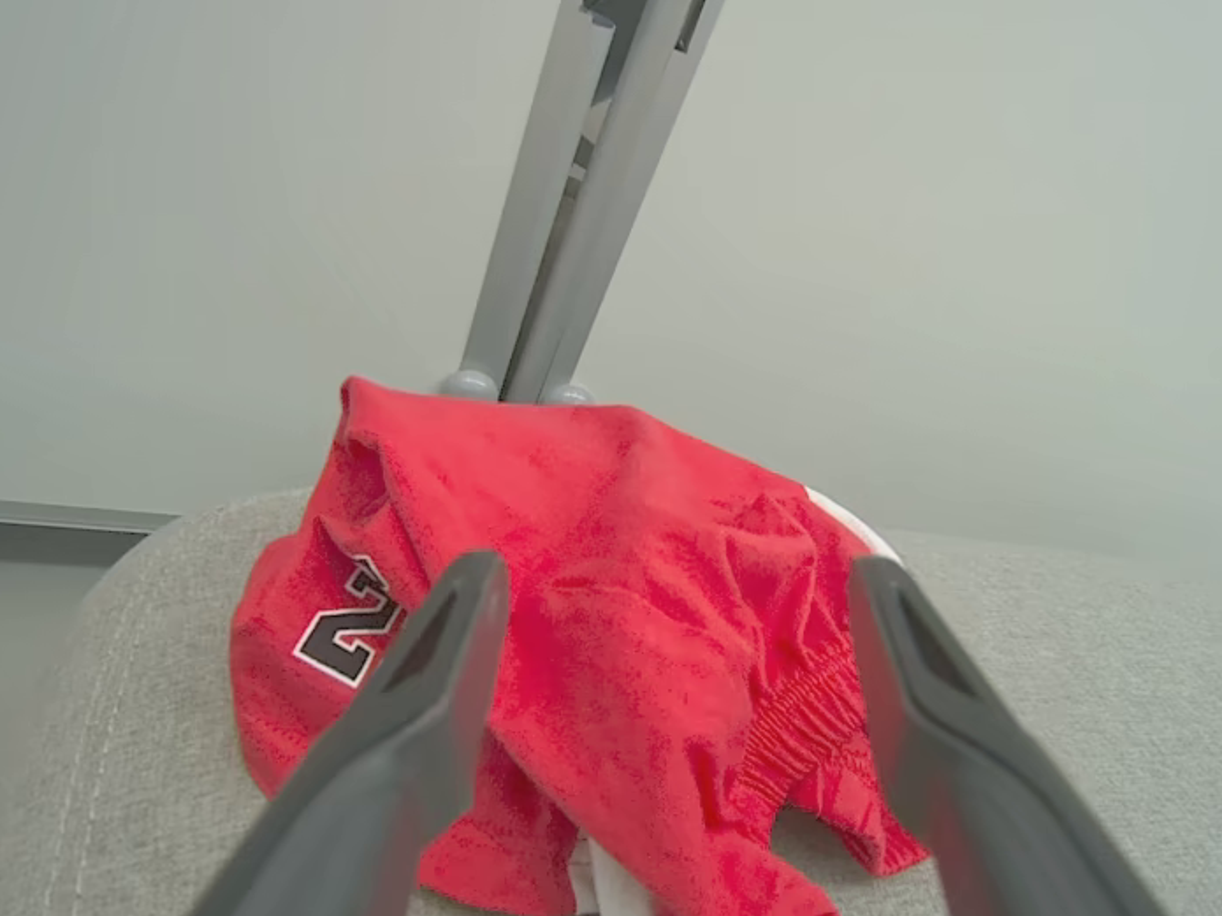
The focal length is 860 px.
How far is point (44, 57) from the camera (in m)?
0.403
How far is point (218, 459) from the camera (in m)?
0.585
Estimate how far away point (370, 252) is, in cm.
51.4
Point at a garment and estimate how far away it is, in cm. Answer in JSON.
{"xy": [681, 700], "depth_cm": 17.1}
